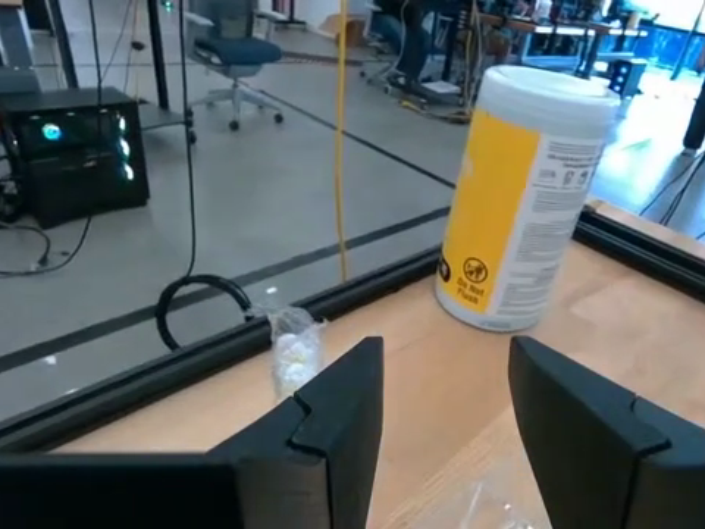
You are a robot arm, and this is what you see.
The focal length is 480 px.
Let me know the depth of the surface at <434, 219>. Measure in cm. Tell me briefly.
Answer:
Along the camera's viewing axis, the surface at <434, 219> is 251.8 centimetres out.
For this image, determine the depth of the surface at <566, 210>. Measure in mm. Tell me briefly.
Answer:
Relative to the camera, the surface at <566, 210> sits at a depth of 361 millimetres.
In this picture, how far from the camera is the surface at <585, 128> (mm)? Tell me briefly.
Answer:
From where the picture was taken, the surface at <585, 128> is about 325 millimetres away.
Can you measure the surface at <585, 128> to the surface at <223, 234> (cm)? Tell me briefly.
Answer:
The surface at <585, 128> and the surface at <223, 234> are 200.2 centimetres apart.
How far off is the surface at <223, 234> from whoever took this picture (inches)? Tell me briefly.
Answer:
The distance between the lens and the surface at <223, 234> is 86.2 inches.
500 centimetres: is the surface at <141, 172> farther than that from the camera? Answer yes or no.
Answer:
No
